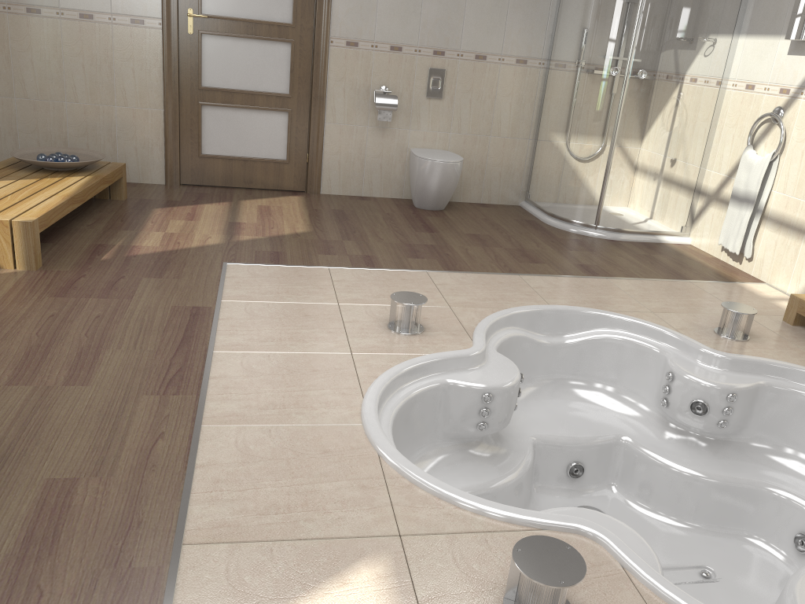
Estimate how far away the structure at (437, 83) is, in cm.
490.1
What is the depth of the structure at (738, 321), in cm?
311.6
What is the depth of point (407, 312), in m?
2.74
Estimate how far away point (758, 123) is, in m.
3.95
